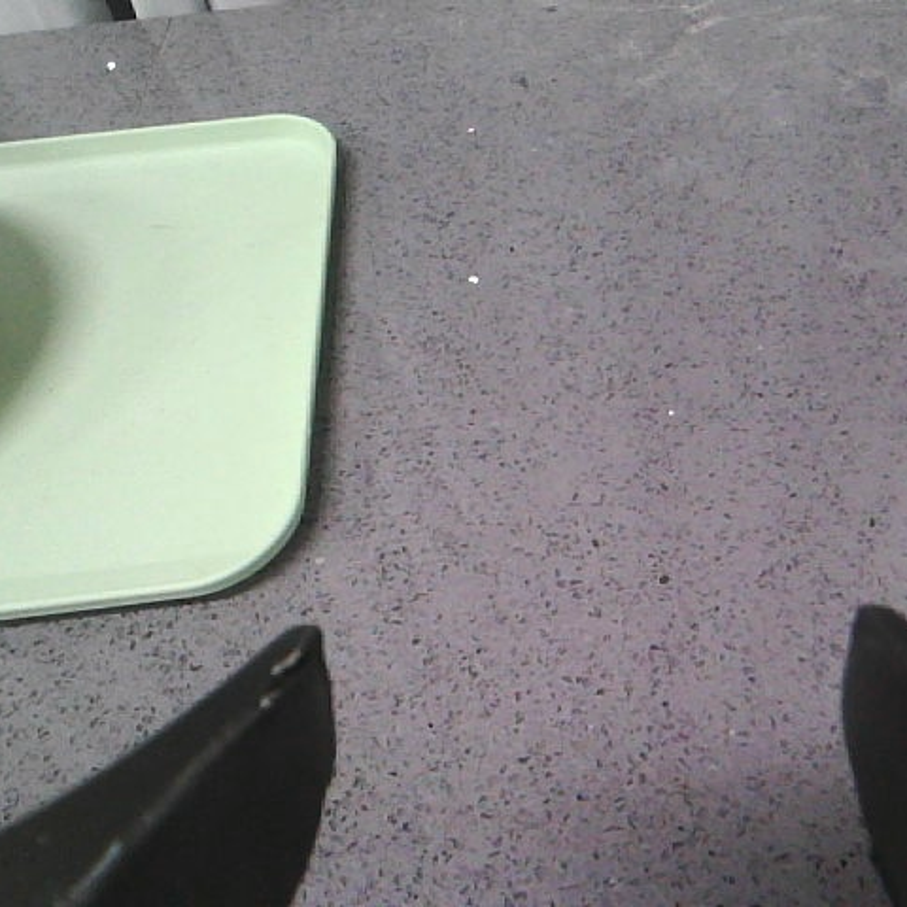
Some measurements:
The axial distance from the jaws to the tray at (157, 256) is 0.324 m.
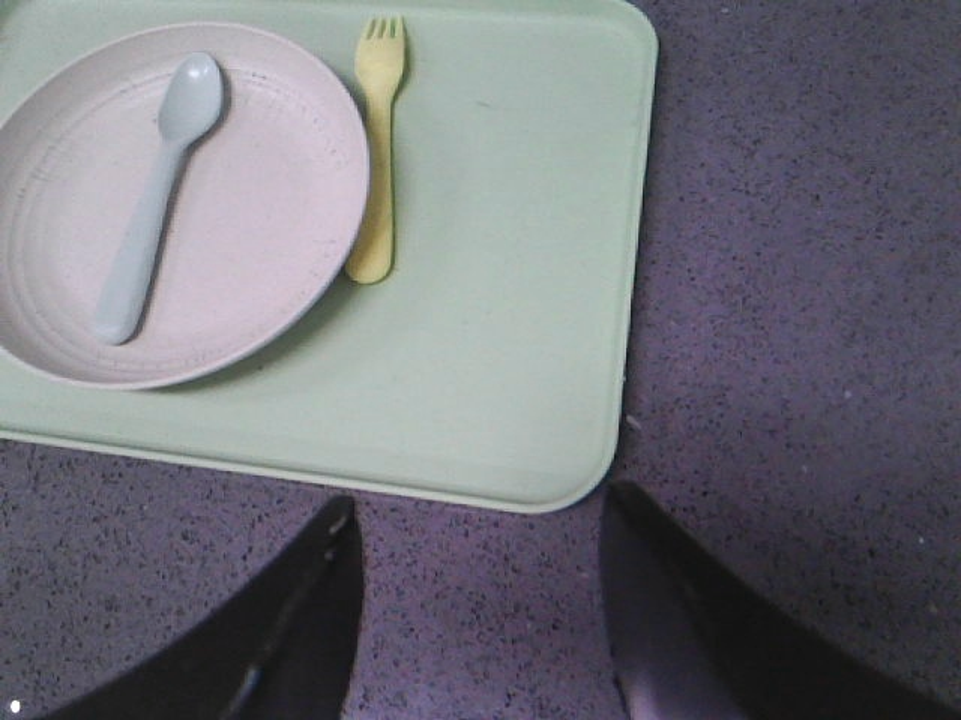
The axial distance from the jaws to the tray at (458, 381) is 0.198 m.
